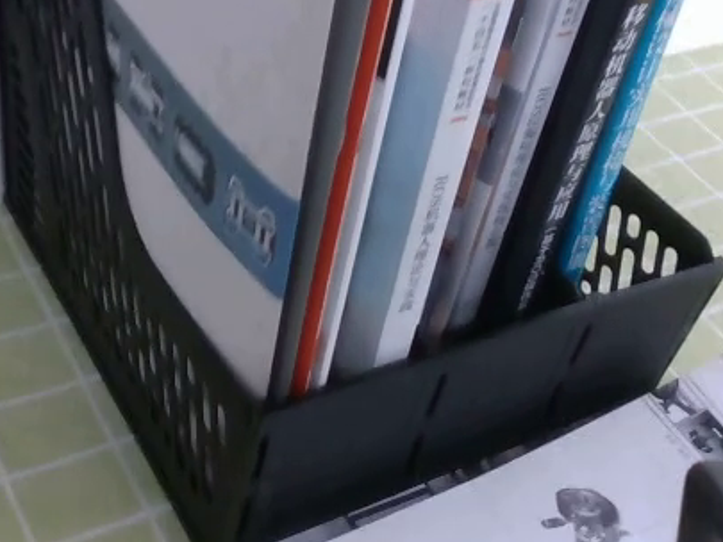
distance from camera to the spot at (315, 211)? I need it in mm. ~336 mm
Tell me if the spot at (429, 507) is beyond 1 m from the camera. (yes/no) no
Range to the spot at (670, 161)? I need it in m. ~0.781 m
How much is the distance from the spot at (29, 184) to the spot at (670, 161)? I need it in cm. ~45.0 cm
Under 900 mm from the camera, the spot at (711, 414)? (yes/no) yes
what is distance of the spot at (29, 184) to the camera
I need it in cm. ~56.3 cm
